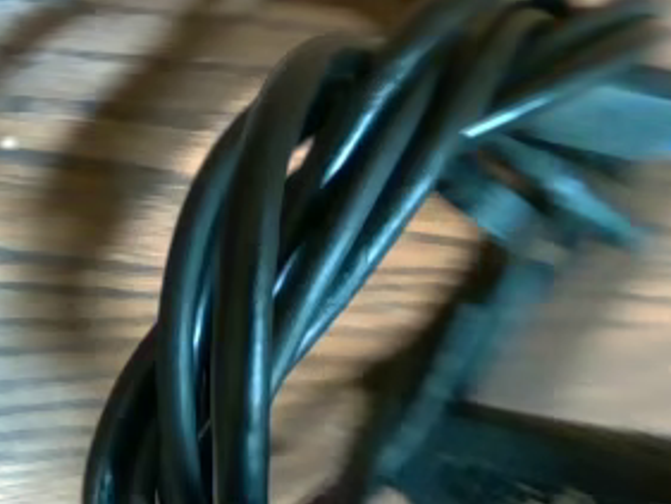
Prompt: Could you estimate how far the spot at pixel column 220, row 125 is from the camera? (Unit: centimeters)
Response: around 11.3 centimeters

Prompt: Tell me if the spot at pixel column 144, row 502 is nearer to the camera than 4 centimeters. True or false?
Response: false

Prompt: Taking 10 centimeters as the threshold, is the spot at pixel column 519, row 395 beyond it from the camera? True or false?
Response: true

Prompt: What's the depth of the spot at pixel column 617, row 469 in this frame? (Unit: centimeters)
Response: around 15.5 centimeters

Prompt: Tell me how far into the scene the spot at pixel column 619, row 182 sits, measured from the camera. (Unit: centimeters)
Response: around 19.6 centimeters

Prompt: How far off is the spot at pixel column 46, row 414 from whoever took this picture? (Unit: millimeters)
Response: around 118 millimeters

